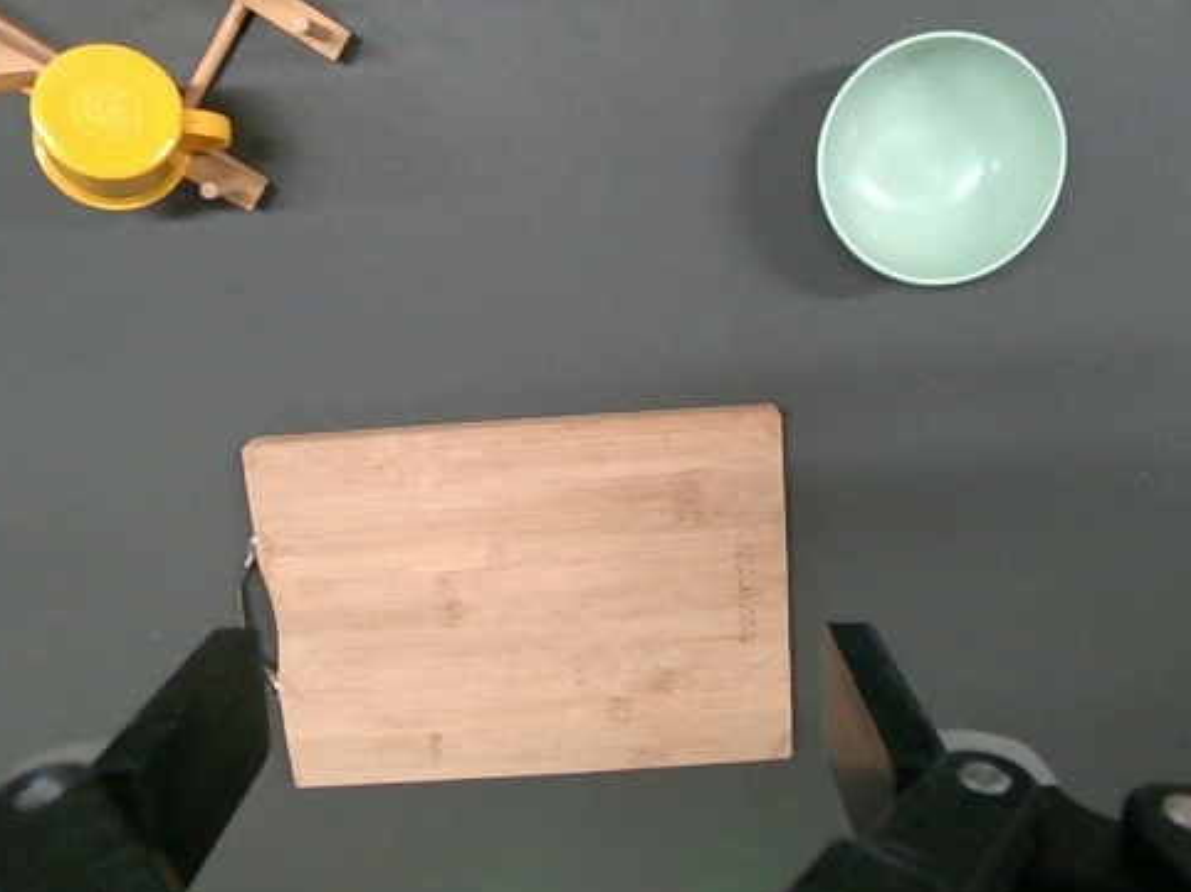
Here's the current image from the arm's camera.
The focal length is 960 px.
Was the camera aimed too far right to have the yellow cup centred?
Yes
Suppose the left side of the image were blacked out. Would the yellow cup be hidden?
Yes
If the mint-green bowl seen at (x=942, y=139) were pushed a little toward the right edge of the frame, would it get farther from the centre?
Yes
